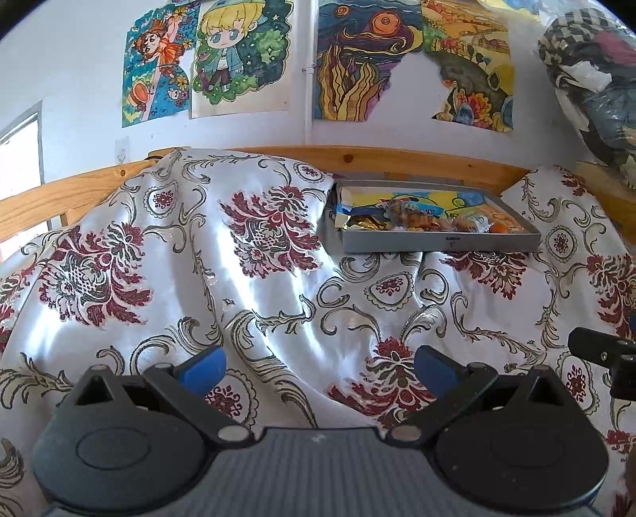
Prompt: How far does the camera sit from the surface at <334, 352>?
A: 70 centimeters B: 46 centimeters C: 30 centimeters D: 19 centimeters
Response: C

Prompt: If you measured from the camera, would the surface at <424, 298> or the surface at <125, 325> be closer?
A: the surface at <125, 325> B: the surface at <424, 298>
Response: A

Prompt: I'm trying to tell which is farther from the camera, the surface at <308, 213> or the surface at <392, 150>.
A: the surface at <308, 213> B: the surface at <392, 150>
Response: B

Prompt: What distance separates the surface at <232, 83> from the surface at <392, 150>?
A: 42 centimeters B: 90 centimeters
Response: A

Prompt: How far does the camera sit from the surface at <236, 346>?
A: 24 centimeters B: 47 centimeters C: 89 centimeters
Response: A

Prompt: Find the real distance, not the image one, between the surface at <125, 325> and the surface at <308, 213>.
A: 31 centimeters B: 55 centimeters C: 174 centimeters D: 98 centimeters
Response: A

